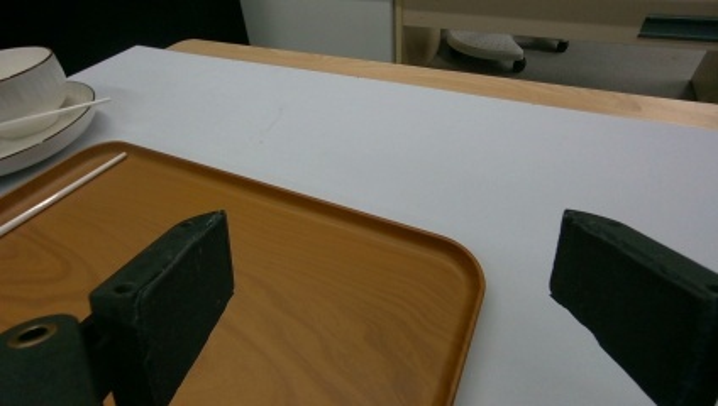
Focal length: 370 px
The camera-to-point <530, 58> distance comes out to 170.1 centimeters.
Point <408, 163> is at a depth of 31.6 centimeters.
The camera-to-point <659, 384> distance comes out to 6.5 centimeters.
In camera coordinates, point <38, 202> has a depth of 31.0 centimeters.
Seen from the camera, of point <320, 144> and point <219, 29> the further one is point <219, 29>.
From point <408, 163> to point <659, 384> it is 25.9 centimeters.
